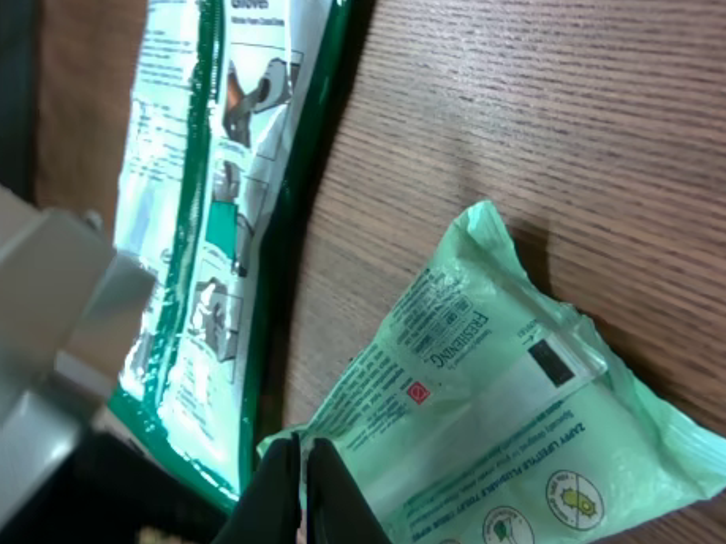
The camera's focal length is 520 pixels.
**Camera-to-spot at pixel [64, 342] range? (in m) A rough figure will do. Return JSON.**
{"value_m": 0.07}

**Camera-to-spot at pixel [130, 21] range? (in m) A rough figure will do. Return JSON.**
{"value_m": 0.28}

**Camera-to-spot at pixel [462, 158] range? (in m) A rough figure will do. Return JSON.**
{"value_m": 0.16}

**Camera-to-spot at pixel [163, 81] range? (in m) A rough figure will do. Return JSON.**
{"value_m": 0.23}

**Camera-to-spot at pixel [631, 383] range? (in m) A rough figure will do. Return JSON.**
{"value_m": 0.12}

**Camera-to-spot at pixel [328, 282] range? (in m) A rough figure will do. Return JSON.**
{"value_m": 0.20}

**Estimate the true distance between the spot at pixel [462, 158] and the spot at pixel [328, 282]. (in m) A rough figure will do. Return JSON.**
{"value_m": 0.07}

